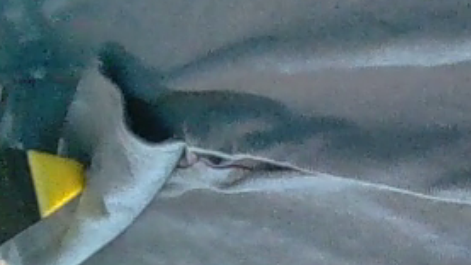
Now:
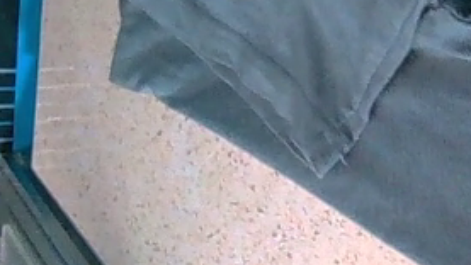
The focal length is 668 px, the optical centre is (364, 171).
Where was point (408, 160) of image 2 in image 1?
out of view
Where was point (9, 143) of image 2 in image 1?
out of view
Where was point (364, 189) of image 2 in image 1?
out of view
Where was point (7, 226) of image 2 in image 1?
out of view
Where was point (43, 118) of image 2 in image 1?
out of view
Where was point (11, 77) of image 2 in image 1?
out of view
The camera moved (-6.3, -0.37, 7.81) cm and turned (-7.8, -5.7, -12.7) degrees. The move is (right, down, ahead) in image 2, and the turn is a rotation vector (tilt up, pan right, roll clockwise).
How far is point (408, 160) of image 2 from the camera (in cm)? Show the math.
In image 1: out of view, so can't triangulate
Depth ≈ 26.6 cm
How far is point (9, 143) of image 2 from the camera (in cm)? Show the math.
In image 1: out of view, so can't triangulate
Depth ≈ 65.7 cm
